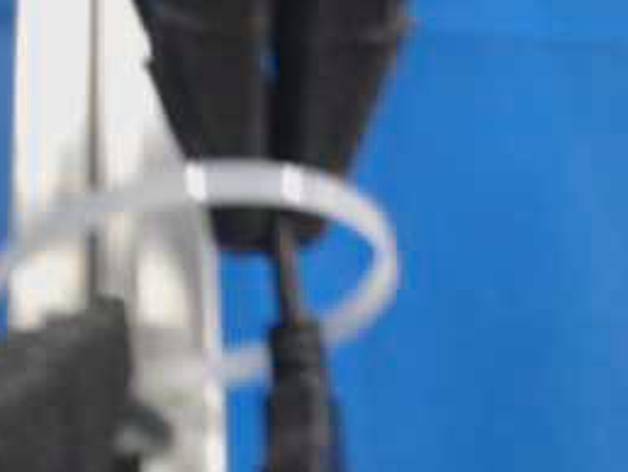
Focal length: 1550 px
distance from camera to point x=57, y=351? 13.0 centimeters.
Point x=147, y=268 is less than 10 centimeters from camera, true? No.
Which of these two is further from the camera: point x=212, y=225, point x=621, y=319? Point x=621, y=319.
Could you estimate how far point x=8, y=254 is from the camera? 18.7 centimeters.
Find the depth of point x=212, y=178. 17.1 centimeters.
